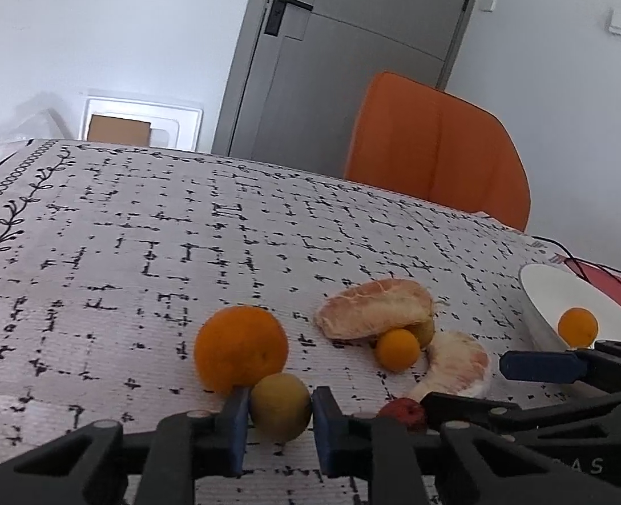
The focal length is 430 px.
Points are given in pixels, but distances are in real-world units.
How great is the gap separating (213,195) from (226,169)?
0.08m

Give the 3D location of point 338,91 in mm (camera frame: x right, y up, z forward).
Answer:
(119, 649, 1628)

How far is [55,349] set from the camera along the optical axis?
165 mm

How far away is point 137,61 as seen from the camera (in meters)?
1.40

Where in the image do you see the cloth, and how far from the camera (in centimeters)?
[71,280], 21.0 centimeters

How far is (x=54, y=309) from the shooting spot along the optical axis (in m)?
0.18

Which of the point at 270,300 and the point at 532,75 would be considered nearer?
the point at 270,300

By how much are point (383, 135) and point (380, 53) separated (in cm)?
107.5

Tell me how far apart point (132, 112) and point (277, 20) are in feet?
2.13

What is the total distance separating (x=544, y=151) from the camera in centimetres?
116.5

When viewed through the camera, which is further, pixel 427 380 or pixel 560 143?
pixel 560 143

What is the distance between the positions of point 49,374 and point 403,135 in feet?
2.35

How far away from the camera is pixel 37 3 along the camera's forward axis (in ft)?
3.81

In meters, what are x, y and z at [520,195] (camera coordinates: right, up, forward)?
(0.462, 0.133, 0.851)

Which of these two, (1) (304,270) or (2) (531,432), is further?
(1) (304,270)

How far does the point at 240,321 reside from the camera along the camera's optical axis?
0.17 m

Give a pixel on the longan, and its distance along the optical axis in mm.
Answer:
[281,407], 136 mm

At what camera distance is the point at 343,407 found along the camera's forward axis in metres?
0.20

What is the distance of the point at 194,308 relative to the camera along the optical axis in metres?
0.22
